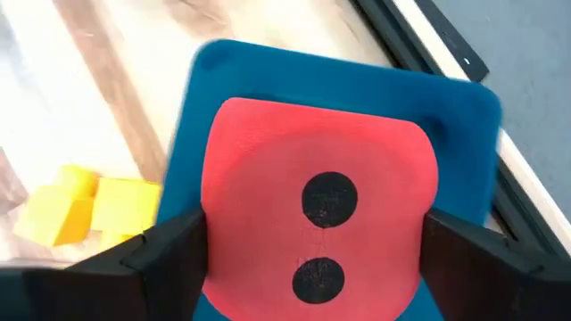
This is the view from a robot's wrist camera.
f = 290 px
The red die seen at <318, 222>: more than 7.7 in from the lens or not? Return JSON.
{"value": false}
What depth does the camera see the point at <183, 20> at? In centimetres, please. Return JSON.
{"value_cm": 26.0}
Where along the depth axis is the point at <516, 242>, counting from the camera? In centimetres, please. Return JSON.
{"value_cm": 7.2}
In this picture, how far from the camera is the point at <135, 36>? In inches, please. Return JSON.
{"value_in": 10.3}
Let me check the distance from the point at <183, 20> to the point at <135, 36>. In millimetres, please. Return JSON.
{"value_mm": 47}
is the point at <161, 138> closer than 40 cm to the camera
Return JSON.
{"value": true}
